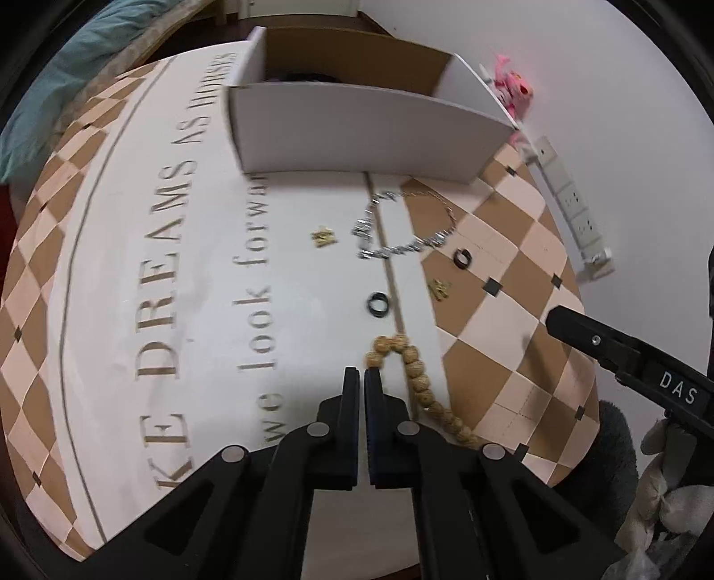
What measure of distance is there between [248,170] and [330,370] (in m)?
0.135

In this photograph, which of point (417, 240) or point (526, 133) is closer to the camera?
point (417, 240)

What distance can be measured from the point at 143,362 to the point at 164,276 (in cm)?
5.0

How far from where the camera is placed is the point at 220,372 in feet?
0.401

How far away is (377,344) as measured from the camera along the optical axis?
14.3cm

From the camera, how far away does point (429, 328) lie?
0.506 ft

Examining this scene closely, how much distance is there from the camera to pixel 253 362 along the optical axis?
0.419 feet

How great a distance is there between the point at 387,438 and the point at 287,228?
12.4 centimetres

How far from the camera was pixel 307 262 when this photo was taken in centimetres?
14.9

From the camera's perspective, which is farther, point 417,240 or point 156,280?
point 417,240

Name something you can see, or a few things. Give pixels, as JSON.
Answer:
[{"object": "tan wooden-bead bracelet", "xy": [413, 374]}]

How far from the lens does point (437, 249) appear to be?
0.562 ft

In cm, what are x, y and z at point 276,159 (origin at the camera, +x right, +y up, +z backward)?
(-5.3, 9.1, -15.1)

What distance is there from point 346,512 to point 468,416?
0.292ft

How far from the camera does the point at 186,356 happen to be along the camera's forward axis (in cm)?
12.0

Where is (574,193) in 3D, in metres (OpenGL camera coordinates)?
(0.596, 0.307, -0.539)

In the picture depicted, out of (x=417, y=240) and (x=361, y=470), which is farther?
(x=417, y=240)

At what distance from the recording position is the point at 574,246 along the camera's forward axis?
0.590 m
